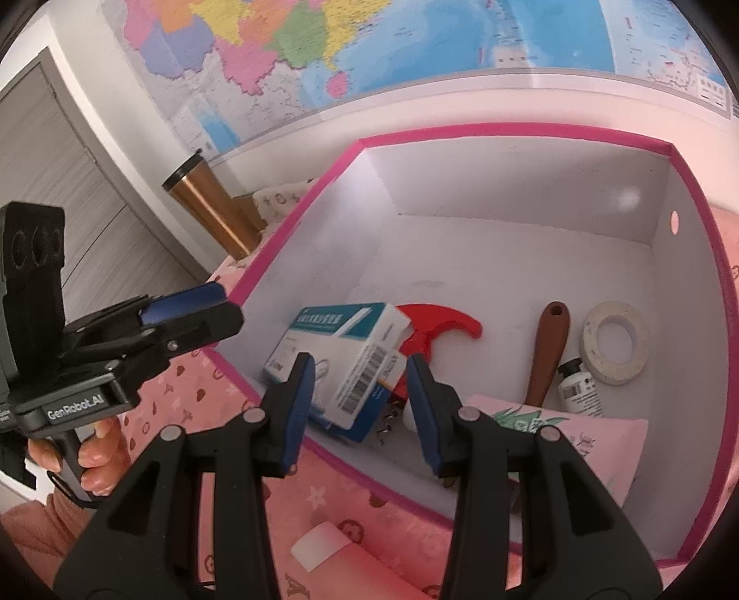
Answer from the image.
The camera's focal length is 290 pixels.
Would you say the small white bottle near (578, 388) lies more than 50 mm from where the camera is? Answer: yes
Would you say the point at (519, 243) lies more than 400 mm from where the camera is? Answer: no
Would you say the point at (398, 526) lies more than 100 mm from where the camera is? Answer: yes
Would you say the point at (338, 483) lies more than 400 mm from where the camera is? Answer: no
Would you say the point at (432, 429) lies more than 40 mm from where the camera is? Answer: yes
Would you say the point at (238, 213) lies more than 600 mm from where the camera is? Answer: no
